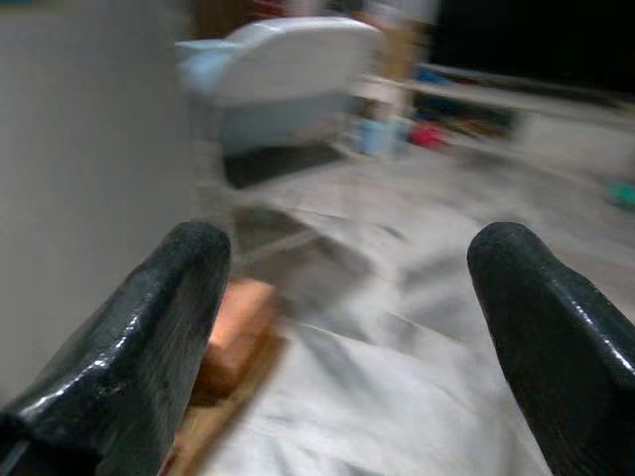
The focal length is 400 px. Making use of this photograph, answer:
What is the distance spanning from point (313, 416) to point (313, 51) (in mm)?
755

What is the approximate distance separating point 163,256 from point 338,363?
0.917 m

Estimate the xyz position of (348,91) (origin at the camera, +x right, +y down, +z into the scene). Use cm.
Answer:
(7.3, -34.2, 95.7)

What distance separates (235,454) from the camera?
0.774 metres

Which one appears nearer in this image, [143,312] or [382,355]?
[143,312]

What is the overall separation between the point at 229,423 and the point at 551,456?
0.848 meters

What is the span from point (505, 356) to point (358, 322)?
3.202 feet

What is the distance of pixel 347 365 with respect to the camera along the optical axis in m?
0.937

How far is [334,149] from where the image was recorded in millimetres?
1042

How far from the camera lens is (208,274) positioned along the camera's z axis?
3.36 inches

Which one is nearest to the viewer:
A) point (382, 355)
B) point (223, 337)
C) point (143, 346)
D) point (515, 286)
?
point (143, 346)

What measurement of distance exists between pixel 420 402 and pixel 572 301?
2.971 feet

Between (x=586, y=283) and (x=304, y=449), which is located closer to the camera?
(x=586, y=283)

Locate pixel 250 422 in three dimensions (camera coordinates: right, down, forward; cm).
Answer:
(-14.0, 39.0, 82.1)

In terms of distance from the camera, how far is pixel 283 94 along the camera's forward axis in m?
0.846

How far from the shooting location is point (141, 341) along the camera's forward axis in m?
0.059

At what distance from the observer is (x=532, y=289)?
7.6cm

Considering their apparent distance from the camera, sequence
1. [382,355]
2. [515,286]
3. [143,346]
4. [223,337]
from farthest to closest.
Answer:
[382,355] > [223,337] > [515,286] > [143,346]

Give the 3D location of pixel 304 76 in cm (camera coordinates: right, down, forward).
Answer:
(-3.0, -33.2, 84.0)

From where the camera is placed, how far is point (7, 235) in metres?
0.381

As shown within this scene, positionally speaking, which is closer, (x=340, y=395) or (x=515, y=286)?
(x=515, y=286)

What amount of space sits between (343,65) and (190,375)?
2.934ft

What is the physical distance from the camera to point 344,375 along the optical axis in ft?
3.006
